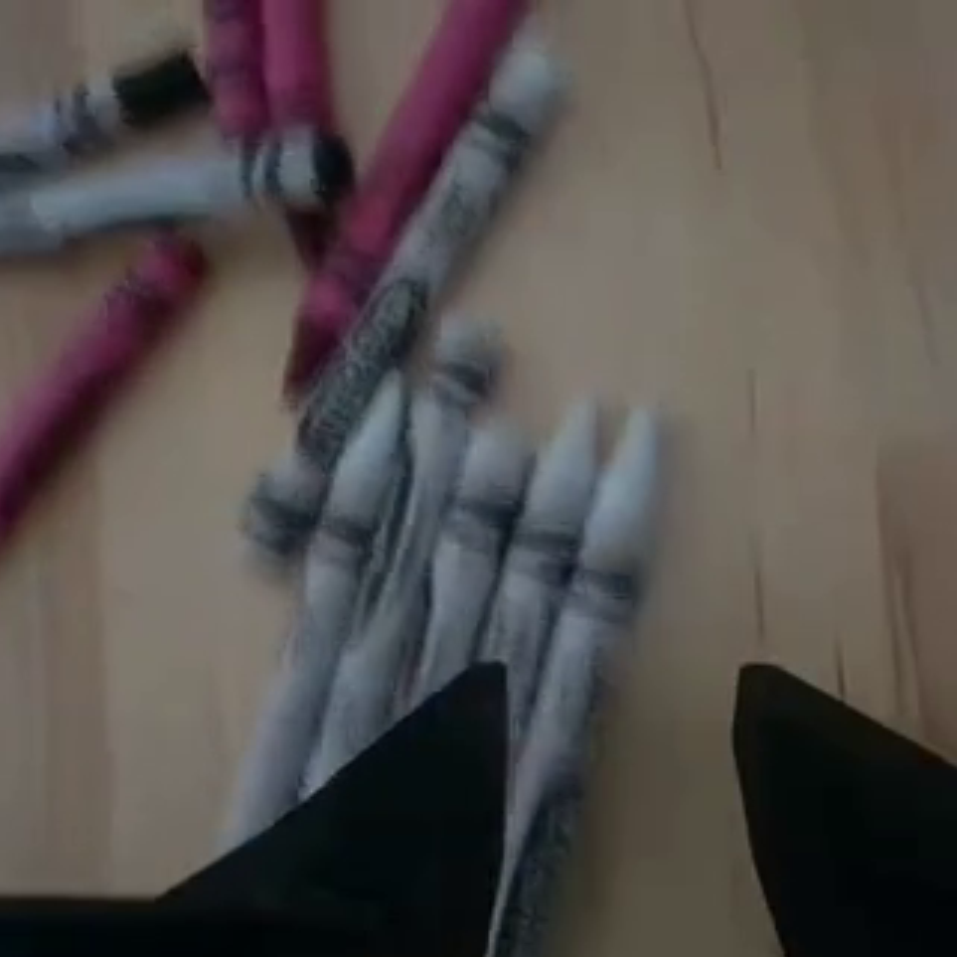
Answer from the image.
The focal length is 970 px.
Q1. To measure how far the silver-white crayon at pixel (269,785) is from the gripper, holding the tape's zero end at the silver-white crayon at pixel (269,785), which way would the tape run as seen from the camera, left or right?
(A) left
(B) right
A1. (B)

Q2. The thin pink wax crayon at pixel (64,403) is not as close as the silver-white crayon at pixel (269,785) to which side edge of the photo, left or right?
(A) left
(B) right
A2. (B)

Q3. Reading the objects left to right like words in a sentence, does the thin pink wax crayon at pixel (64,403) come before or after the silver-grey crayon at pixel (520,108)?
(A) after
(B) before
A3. (B)

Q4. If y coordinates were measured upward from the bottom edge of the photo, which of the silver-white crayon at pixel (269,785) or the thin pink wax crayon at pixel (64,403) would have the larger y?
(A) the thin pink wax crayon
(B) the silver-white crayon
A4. (A)

